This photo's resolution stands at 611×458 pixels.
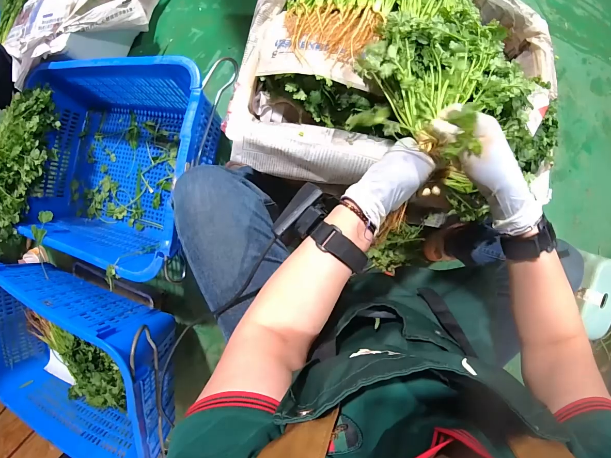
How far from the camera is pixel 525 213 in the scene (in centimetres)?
25.3

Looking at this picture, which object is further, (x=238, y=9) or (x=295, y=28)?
(x=238, y=9)

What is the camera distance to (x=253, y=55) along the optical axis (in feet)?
1.553

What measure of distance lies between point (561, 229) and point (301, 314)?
35.77 inches

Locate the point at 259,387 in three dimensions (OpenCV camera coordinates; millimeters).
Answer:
(-38, 119, 219)

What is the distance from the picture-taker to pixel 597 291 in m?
0.595

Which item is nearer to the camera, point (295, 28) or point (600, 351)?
point (295, 28)

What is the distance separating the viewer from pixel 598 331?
1.996 ft

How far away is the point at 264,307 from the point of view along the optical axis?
0.300 meters

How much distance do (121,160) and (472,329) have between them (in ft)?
3.223

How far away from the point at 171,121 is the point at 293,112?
470mm

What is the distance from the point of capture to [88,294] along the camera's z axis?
65.4 centimetres

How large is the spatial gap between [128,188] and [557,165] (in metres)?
1.315

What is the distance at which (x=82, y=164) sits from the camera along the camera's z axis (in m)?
0.834

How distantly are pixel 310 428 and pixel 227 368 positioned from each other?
0.341 ft

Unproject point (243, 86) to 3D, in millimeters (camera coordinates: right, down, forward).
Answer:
(-107, -231, 481)

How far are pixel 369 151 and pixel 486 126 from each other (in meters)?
0.230

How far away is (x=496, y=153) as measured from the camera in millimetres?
253

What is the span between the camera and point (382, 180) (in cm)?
31.8

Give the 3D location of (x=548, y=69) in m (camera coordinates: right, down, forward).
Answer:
(0.480, -0.329, 0.442)

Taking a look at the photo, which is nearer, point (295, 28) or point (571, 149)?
point (295, 28)
